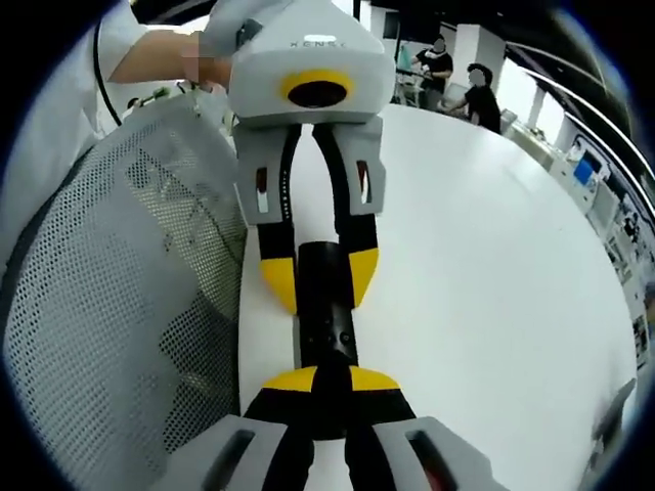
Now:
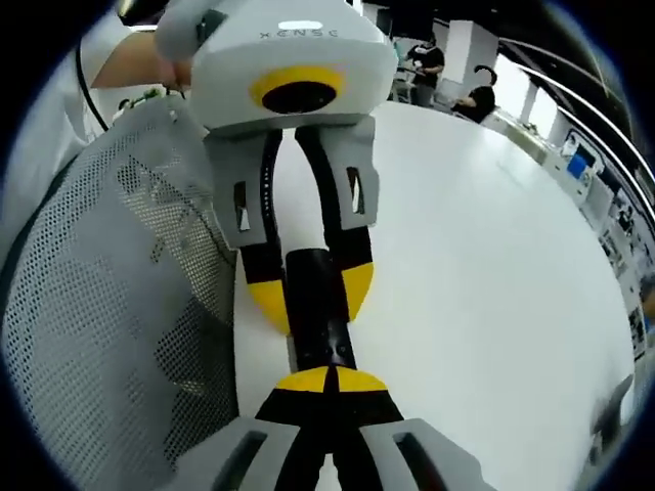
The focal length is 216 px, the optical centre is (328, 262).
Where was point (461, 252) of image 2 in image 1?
[465, 252]
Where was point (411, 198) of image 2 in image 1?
[417, 200]
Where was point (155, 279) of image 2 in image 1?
[162, 272]
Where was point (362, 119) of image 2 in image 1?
[371, 118]
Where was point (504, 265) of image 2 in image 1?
[508, 266]
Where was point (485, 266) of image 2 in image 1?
[489, 267]
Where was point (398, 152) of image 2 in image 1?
[404, 155]
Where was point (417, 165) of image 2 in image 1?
[423, 167]
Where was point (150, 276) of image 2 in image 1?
[158, 269]
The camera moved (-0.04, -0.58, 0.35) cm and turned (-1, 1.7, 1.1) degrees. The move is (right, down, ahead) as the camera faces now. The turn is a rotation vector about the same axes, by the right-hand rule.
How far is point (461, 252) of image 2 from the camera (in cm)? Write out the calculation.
In image 1: (465, 252)
Lens distortion: too large to triangulate
Depth ≈ 20.3 cm
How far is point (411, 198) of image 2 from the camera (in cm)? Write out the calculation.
In image 1: (417, 200)
Lens distortion: too large to triangulate
Depth ≈ 24.8 cm
